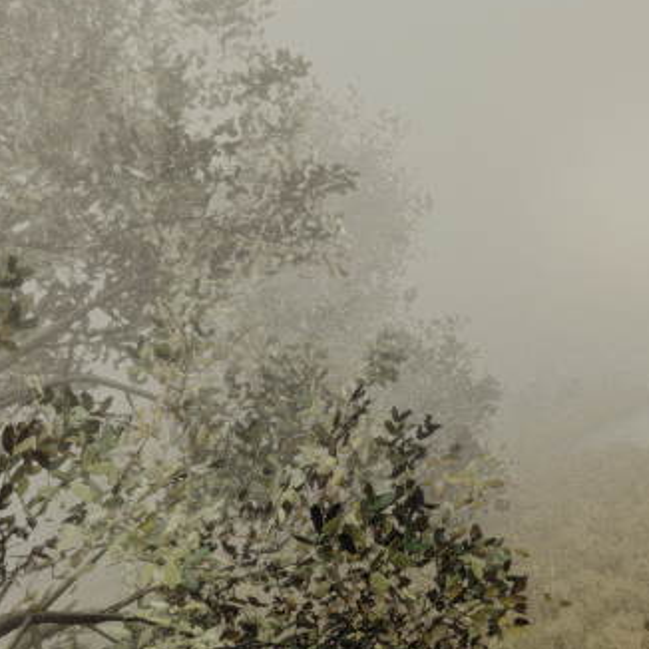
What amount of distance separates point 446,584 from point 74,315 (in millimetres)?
5712

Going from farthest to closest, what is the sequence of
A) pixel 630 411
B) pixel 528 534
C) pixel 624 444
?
pixel 630 411 → pixel 624 444 → pixel 528 534

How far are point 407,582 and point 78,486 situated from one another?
3039 mm

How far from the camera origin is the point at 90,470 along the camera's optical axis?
14.1 feet

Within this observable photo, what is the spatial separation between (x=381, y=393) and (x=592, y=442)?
1443cm

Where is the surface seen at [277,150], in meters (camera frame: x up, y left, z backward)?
(2.53, 0.67, -9.05)

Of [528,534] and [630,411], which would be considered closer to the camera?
[528,534]

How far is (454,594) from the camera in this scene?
5.75m

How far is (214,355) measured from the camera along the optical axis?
35.9ft

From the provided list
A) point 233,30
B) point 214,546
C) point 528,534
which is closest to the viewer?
point 214,546

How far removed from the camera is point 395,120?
840 inches

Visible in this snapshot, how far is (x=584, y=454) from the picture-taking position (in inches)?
996

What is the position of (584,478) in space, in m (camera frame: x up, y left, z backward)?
(-5.05, -8.62, -21.33)

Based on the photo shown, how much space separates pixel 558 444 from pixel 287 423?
29235mm

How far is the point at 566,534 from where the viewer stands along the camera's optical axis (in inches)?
614

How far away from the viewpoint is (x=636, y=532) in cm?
1507

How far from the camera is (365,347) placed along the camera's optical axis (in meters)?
26.4

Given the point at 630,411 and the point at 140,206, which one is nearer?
the point at 140,206

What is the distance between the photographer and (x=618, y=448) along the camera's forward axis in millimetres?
24513

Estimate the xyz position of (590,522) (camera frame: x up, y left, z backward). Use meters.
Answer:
(-5.03, -6.82, -16.55)

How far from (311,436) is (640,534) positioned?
1141 cm

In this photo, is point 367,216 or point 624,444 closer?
point 367,216
